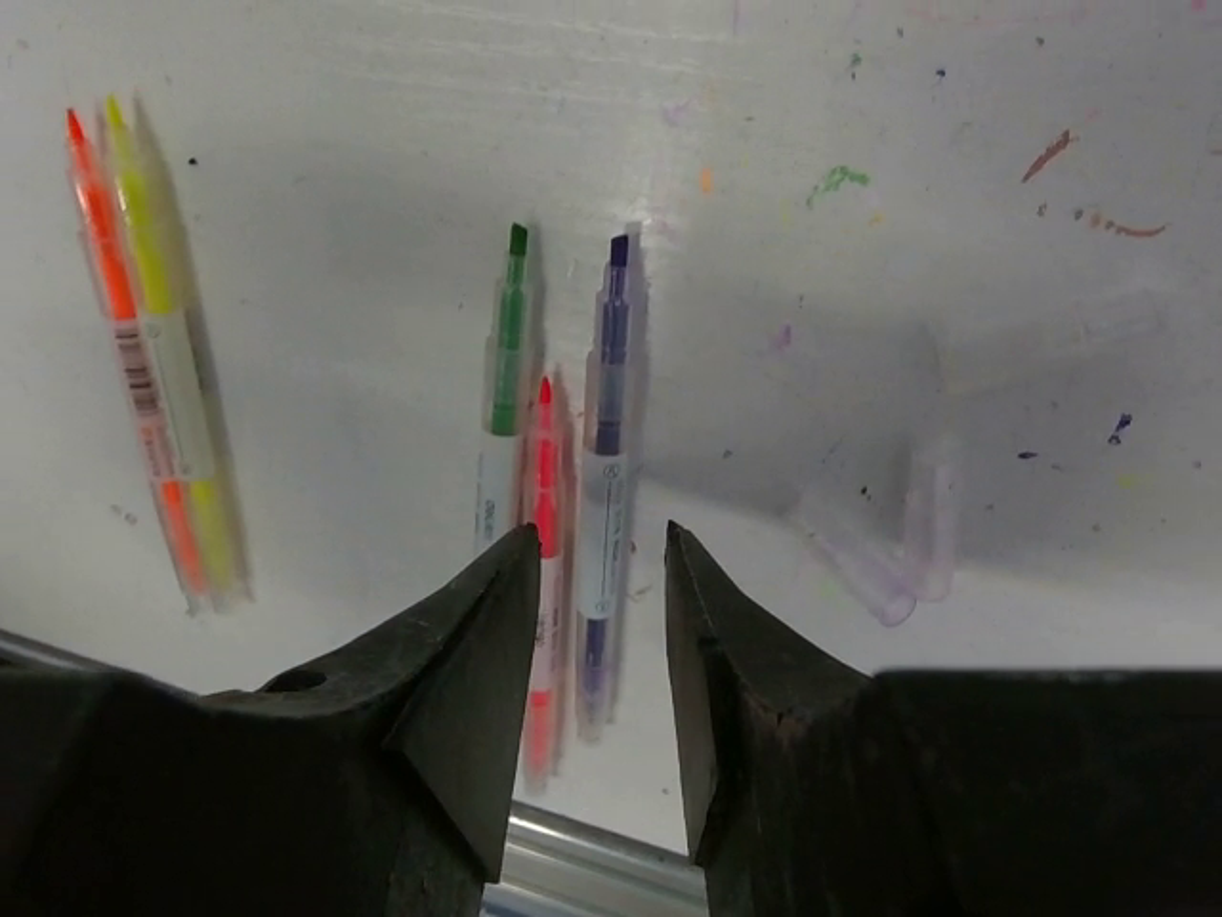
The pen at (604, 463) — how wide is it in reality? About 0.4 inches.
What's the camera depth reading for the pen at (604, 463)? About 6.7 inches.
